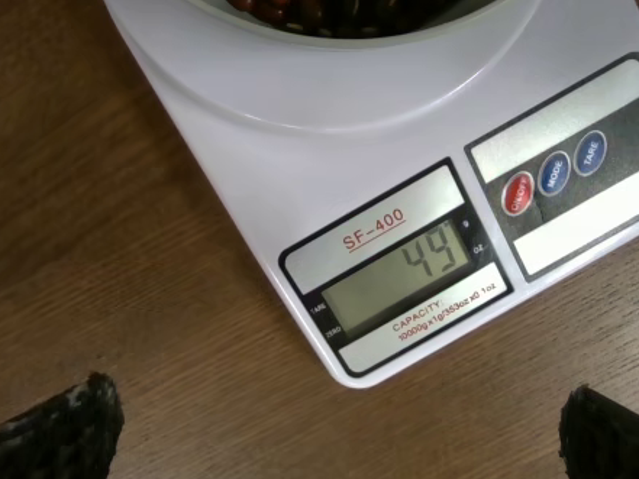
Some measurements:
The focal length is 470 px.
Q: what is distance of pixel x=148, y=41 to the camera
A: 14.1 cm
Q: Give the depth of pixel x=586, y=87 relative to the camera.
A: 15.3 cm
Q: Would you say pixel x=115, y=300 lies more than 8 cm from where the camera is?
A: Yes
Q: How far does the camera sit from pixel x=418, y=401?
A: 19.0 cm
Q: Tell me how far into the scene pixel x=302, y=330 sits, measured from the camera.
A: 16.9 cm
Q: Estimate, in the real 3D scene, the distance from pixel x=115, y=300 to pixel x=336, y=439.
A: 10.4 cm
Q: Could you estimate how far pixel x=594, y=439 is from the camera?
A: 8.3 cm
